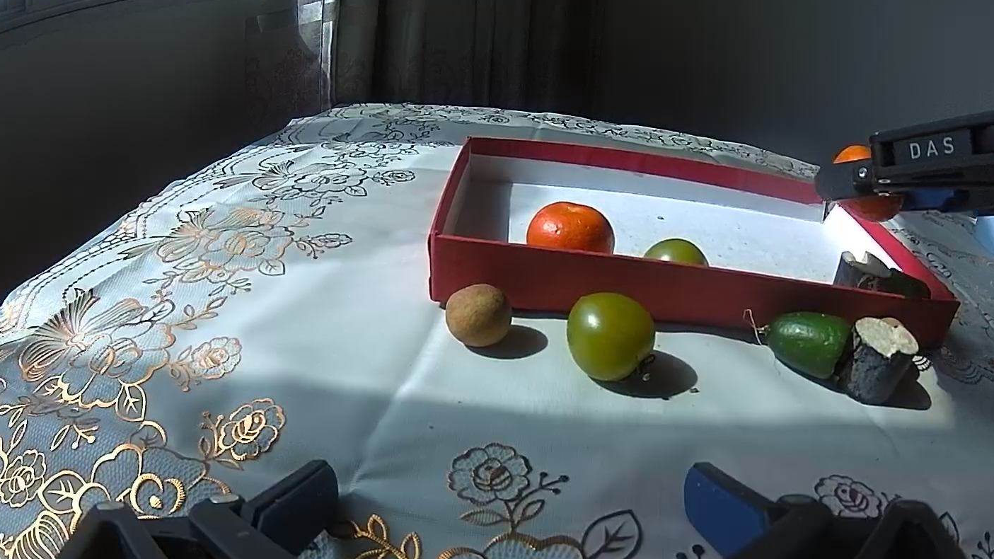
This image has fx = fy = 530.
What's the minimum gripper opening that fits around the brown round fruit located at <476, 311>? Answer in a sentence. Edge to edge, the brown round fruit located at <476, 311> spans 1.1 inches.
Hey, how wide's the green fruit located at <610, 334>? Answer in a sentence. The true width of the green fruit located at <610, 334> is 1.3 inches.
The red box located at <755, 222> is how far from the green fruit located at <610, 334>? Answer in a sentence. Between the green fruit located at <610, 334> and the red box located at <755, 222>, the distance is 9.9 inches.
